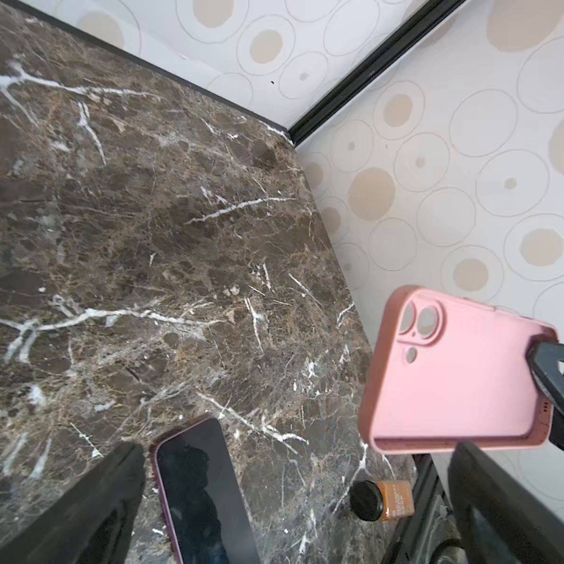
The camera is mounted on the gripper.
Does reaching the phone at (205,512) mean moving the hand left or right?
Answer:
left
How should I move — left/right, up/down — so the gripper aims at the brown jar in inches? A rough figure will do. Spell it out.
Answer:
right: five inches, then down: thirteen inches
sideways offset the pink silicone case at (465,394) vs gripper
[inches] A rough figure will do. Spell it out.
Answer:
right: four inches
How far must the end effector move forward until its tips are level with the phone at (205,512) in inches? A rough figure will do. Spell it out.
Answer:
four inches
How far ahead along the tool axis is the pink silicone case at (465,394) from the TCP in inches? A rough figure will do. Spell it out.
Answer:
three inches
